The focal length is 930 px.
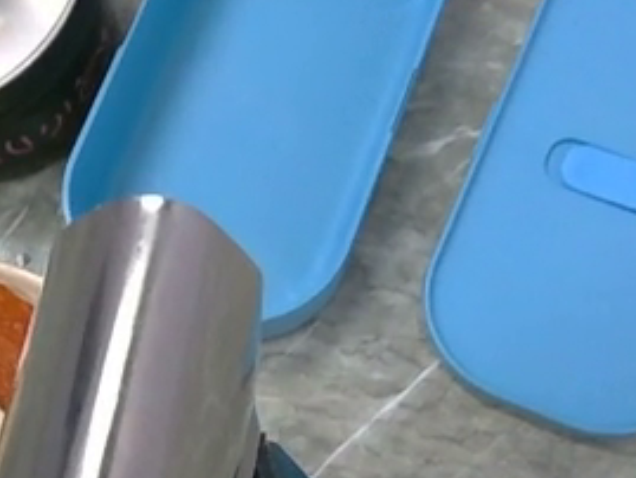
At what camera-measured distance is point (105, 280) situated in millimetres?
113

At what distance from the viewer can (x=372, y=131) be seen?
0.367 m

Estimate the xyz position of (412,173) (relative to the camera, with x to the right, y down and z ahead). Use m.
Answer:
(0.035, -0.024, 0.370)

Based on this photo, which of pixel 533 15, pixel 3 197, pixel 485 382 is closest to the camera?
pixel 485 382

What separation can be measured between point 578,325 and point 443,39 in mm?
125

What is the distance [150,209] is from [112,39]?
0.264m

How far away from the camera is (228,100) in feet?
1.217

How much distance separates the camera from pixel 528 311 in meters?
0.347

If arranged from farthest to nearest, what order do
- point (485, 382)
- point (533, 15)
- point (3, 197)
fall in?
point (533, 15) → point (3, 197) → point (485, 382)

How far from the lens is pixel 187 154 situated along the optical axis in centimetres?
36.3

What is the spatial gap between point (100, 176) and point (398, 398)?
0.136 meters

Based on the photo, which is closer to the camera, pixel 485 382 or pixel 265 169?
pixel 485 382

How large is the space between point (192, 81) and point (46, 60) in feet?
0.241

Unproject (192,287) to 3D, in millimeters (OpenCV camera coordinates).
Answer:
(-16, 6, 117)

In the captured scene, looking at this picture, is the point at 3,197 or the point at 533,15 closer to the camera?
the point at 3,197

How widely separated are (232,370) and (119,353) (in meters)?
0.017

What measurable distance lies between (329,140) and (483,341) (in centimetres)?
9.5

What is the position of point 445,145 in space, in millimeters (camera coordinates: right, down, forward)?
(47, -35, 374)

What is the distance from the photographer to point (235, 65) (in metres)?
0.376

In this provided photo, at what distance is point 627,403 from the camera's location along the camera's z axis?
33.6cm

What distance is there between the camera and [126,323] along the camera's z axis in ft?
0.363

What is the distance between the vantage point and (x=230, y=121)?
36.8 centimetres

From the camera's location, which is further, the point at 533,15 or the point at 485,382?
the point at 533,15
